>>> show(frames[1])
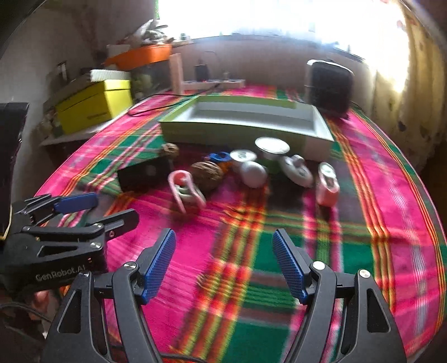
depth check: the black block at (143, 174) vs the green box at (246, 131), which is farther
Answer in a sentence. Measured from the camera, the farther of the black block at (143, 174) and the green box at (246, 131) is the green box.
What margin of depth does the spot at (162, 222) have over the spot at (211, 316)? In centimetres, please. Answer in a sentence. The spot at (162, 222) is farther from the camera than the spot at (211, 316) by 5.9 centimetres.
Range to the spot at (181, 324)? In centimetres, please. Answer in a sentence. The depth of the spot at (181, 324) is 8.5 centimetres.
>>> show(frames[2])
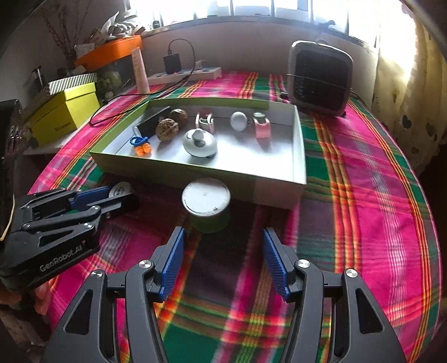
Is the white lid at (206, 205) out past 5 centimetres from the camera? Yep.
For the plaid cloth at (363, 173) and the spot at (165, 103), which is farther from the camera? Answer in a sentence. Looking at the plaid cloth at (363, 173) and the spot at (165, 103), the one further back is the spot at (165, 103).
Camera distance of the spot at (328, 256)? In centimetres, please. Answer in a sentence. Looking through the camera, the spot at (328, 256) is about 11.2 centimetres away.
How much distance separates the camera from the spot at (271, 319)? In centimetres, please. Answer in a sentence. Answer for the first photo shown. The spot at (271, 319) sits 8.5 centimetres from the camera.
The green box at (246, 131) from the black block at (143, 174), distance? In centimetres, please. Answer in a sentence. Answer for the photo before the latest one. The actual distance between the green box at (246, 131) and the black block at (143, 174) is close to 13.2 centimetres.
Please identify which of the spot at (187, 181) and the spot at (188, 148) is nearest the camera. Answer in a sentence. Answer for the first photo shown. The nearer to the camera, of the spot at (187, 181) and the spot at (188, 148), is the spot at (187, 181).
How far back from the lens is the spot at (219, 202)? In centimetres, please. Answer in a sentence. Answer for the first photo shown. The camera is separated from the spot at (219, 202) by 16.4 centimetres.
